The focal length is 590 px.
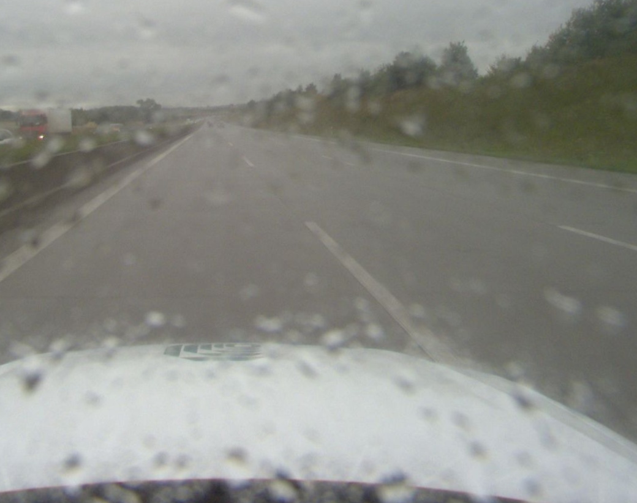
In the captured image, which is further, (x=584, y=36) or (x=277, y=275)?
(x=584, y=36)

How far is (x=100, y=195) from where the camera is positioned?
38.9 feet

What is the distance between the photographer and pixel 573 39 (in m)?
45.6

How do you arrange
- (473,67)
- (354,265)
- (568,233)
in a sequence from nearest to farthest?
(354,265) → (568,233) → (473,67)

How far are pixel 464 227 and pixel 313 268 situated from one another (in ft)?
11.0

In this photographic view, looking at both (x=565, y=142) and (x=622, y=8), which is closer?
(x=565, y=142)

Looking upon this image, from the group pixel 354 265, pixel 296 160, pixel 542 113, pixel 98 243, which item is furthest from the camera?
pixel 542 113

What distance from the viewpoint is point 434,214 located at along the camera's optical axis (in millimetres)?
10228

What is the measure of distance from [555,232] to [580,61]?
3904 centimetres

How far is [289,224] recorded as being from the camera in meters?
8.99

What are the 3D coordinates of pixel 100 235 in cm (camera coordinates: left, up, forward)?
(302, 18, 789)

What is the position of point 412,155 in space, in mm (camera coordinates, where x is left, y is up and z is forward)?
(-3852, 4208, 26748)

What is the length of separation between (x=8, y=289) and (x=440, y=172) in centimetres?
1418

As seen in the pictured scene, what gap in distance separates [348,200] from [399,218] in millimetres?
2131

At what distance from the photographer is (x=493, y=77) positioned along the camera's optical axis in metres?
51.7

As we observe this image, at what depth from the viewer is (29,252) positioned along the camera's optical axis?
6826mm

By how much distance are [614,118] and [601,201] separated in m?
18.2

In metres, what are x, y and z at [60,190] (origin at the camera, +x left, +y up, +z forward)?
(5.01, 1.09, 10.84)

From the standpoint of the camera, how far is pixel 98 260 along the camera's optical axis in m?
6.43

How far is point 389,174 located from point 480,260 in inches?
414

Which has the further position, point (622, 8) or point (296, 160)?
point (622, 8)

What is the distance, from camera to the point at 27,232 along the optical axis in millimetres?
7833

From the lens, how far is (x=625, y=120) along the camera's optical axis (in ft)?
90.9
